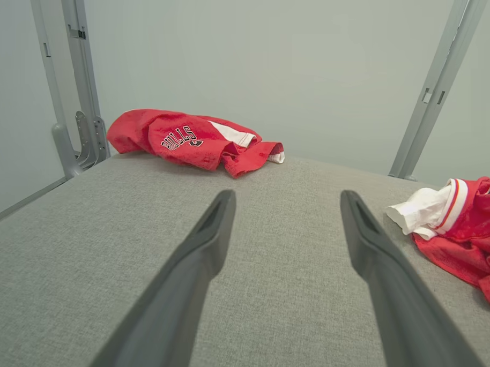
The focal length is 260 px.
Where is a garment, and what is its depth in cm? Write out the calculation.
Position in the image: (202, 141)
Endpoints: (113, 123), (283, 160)
Apparent size = √((283 − 113)² + (160 − 123)²) = 174 px
Real size ≈ 27.8 cm
Distance = focal length × real size / apparent size = 260 × 27.8 / 174 = 41.5 cm
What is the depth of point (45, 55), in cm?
60.9
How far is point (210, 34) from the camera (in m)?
0.623
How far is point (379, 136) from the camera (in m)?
0.686
